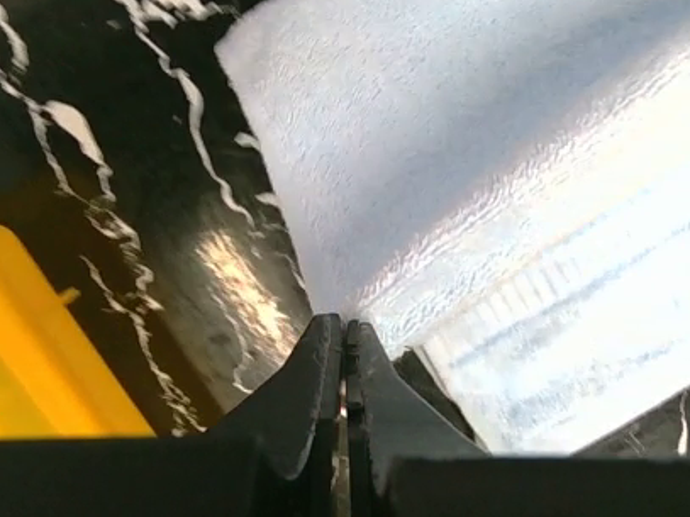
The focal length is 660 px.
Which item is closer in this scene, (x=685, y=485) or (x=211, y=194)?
(x=685, y=485)

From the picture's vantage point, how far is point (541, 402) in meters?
0.26

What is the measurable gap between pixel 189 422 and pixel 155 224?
0.08 m

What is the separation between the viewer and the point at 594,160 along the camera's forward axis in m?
0.16

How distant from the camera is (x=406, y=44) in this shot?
8.06 inches

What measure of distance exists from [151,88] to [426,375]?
0.498ft

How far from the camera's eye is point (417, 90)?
201 millimetres

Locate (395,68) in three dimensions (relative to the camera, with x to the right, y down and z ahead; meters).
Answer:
(0.016, -0.059, 0.203)

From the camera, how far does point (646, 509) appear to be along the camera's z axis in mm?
32

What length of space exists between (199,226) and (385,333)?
4.84 inches

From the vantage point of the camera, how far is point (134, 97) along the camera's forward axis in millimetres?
239

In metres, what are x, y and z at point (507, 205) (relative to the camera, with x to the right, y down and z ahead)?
(0.038, -0.012, 0.156)

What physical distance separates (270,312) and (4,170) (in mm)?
111

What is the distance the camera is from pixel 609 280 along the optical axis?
25.3cm

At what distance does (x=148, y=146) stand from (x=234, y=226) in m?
0.04

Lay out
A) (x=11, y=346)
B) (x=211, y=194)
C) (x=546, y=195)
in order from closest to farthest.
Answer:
(x=546, y=195), (x=11, y=346), (x=211, y=194)

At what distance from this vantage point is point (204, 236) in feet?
0.83

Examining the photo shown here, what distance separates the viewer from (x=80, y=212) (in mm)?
248

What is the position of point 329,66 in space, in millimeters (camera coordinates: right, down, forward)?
(-5, -59, 203)

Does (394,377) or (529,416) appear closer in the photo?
(394,377)

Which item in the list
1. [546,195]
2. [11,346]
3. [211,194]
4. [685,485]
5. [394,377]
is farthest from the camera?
[211,194]

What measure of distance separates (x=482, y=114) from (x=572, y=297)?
0.316 feet

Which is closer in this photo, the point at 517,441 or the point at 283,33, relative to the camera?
the point at 283,33
